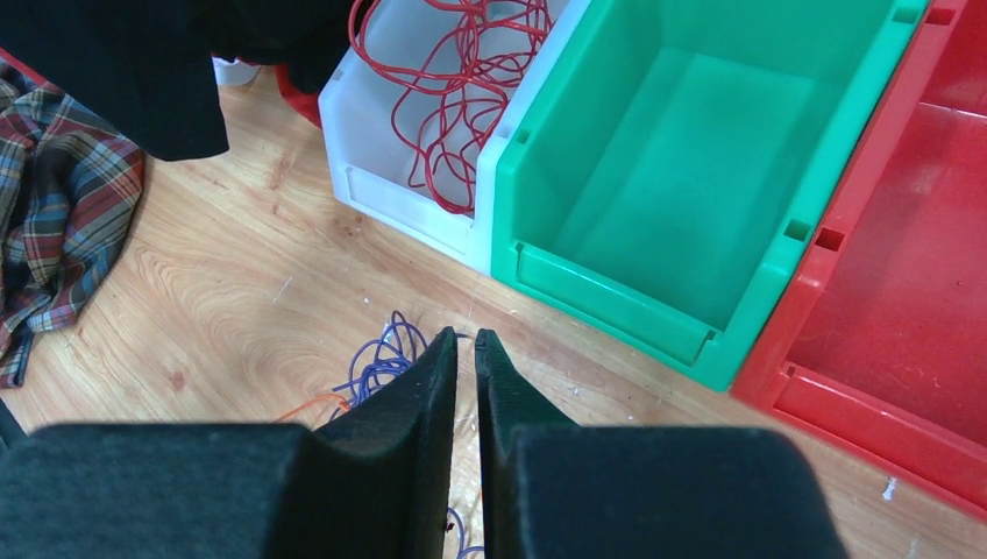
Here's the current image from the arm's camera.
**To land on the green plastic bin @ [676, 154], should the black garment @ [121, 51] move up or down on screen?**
down

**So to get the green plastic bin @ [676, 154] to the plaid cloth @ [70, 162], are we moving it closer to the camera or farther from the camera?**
farther

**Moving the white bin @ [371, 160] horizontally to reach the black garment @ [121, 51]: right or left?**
left

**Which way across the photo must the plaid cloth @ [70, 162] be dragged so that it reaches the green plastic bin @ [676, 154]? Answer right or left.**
right

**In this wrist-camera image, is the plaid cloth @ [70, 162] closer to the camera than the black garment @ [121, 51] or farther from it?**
farther

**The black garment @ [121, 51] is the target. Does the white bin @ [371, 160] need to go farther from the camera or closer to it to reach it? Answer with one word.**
closer

